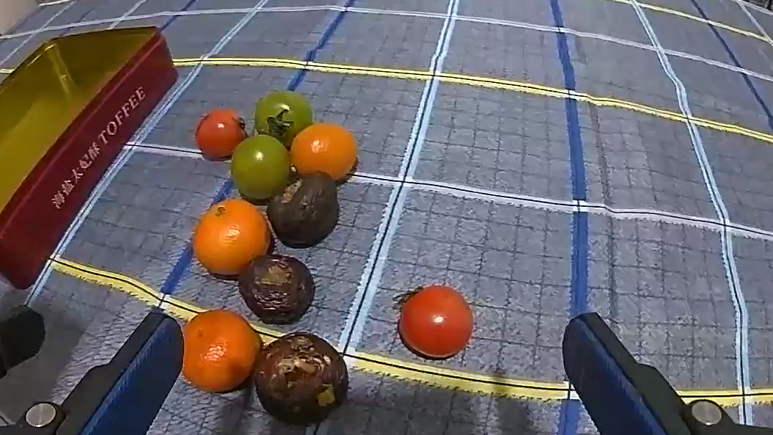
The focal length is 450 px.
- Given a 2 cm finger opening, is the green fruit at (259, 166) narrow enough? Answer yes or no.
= no
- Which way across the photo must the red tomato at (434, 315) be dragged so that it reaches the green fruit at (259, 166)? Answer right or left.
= left
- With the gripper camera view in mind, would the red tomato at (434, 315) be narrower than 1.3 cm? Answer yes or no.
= no
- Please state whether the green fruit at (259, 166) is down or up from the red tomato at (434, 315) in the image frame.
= up
